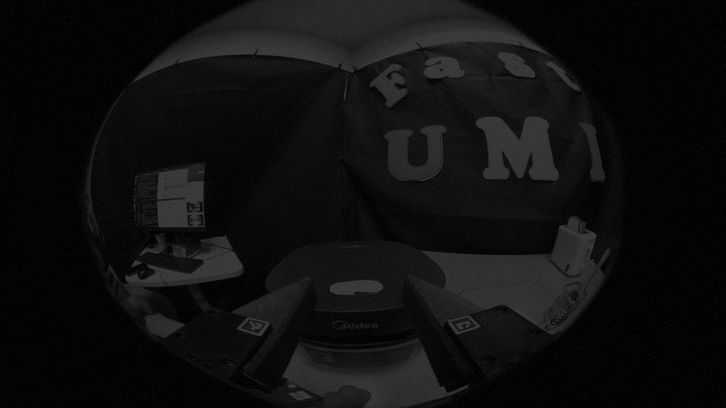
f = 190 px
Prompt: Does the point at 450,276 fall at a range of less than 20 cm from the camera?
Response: No

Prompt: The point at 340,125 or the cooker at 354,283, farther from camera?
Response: The point at 340,125

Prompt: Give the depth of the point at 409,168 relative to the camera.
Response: ~77.9 cm

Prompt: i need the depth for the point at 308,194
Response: ~93.6 cm

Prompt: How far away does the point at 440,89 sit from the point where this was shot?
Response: ~62.8 cm

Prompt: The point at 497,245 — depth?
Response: ~56.8 cm

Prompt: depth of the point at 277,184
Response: ~85.8 cm

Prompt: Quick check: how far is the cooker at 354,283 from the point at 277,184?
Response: ~83.4 cm

